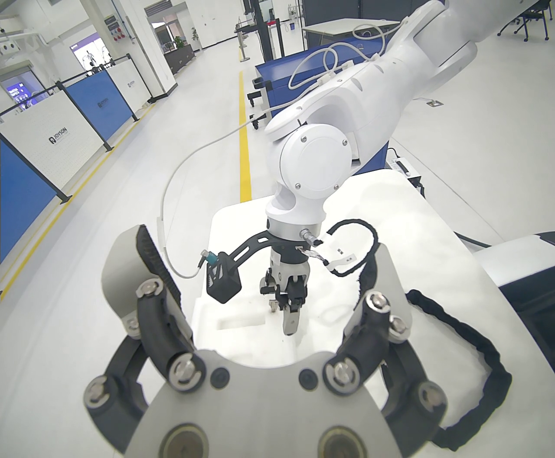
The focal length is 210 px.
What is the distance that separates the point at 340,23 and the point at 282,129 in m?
2.946

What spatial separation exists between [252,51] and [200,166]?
16.458 feet

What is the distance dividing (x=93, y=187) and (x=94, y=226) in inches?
41.37

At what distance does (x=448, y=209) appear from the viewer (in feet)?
3.912

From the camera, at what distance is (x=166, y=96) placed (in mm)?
5178

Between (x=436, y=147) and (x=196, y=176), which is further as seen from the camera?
(x=196, y=176)

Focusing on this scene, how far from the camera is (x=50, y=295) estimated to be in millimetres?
1548

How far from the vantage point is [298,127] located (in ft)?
0.690

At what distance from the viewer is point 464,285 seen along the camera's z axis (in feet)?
1.216

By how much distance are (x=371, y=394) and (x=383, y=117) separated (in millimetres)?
382

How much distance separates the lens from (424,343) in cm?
33.1

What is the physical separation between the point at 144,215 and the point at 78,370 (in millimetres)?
1273

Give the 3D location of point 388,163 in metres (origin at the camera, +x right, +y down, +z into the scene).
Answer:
(0.886, -0.498, 1.468)

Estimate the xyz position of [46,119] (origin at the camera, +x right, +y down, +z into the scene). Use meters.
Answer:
(-2.987, -1.542, 2.565)

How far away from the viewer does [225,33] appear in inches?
219.69

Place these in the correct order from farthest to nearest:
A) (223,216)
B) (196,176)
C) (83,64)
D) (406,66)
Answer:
(83,64) → (196,176) → (223,216) → (406,66)

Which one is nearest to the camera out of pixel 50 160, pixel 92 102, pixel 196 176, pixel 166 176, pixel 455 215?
pixel 455 215

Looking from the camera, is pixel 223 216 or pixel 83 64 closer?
pixel 223 216

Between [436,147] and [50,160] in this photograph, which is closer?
[436,147]

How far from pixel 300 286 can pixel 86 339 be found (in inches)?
62.39

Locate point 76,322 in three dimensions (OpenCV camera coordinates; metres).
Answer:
(-1.266, 0.599, 1.308)

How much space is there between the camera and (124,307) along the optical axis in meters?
0.084

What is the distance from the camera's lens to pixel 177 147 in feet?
9.208
